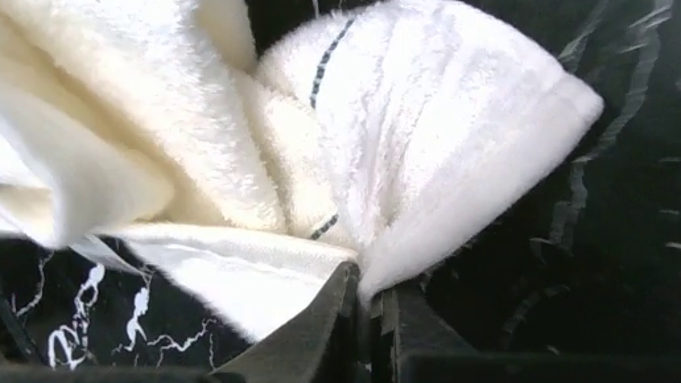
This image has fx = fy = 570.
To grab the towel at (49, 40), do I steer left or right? left
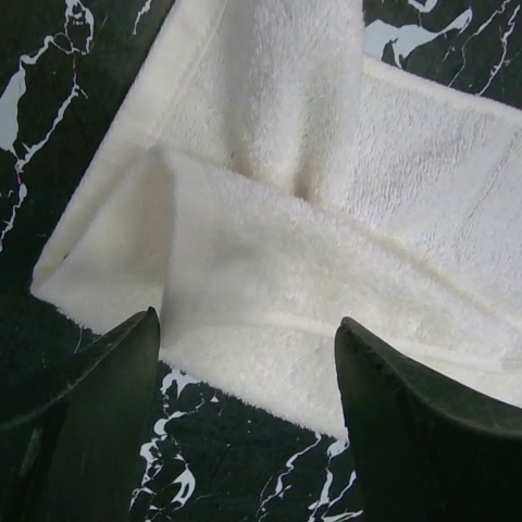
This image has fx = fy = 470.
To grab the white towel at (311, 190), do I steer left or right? right
